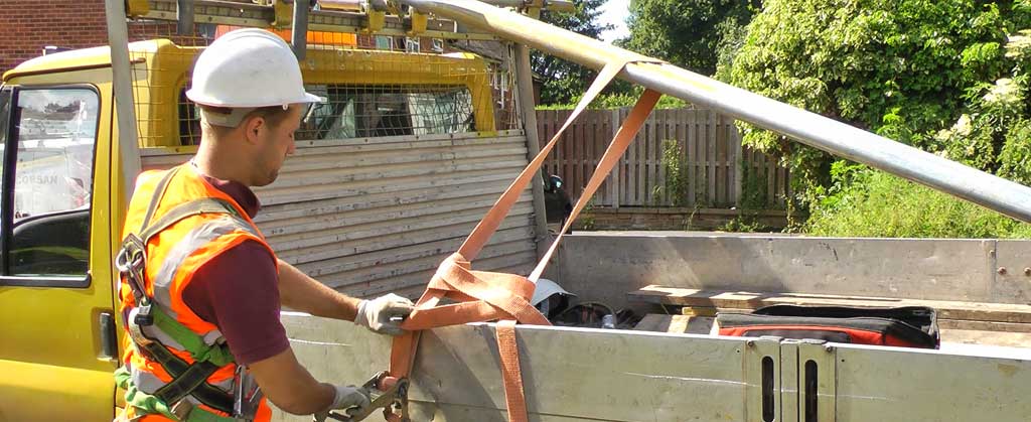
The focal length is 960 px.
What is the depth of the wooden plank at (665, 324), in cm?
390.4
